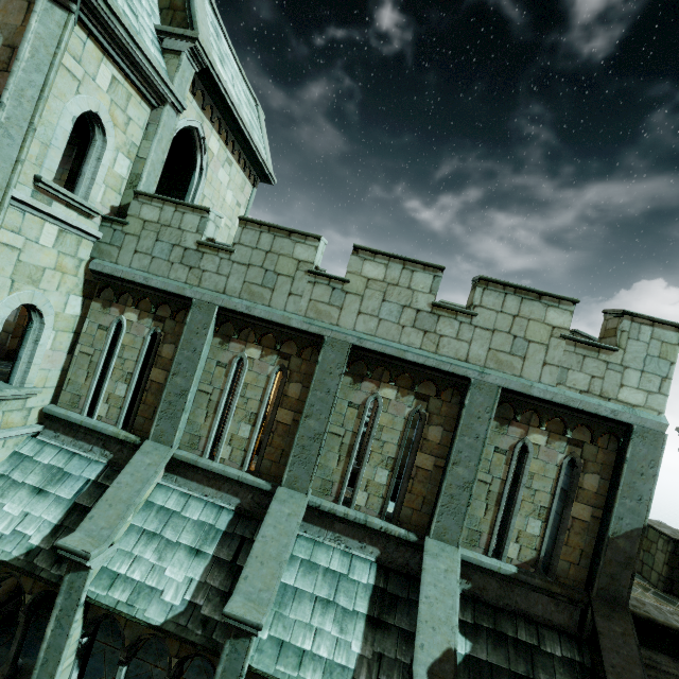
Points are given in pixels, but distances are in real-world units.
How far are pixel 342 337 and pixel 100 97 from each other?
295 inches

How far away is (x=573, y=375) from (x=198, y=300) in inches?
323

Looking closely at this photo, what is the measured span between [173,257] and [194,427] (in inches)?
158

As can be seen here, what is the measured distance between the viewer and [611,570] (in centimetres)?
648

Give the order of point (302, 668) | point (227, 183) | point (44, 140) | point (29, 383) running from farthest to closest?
point (227, 183), point (29, 383), point (44, 140), point (302, 668)

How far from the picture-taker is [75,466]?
25.2 feet

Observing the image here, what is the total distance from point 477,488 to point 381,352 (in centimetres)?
346

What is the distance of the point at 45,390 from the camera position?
8109 mm

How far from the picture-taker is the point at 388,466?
24.0 ft

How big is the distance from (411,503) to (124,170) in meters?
10.5

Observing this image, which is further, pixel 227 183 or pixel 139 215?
pixel 227 183

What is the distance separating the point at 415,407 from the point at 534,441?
2509 mm

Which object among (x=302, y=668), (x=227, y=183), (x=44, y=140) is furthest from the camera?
(x=227, y=183)

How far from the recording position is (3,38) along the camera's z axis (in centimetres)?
627

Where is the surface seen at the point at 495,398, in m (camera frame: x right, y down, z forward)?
(3.21, 1.21, 6.97)

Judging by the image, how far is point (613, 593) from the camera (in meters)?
6.45

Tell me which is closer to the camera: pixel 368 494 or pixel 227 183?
pixel 368 494

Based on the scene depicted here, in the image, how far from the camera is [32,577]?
6387mm

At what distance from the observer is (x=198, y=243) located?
7.96m

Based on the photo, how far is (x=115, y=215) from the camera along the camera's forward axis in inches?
340

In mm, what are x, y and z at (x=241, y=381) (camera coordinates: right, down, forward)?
(-2245, 959, 7766)

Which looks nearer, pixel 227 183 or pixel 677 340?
pixel 677 340

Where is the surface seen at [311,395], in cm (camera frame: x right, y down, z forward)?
(-61, 121, 737)
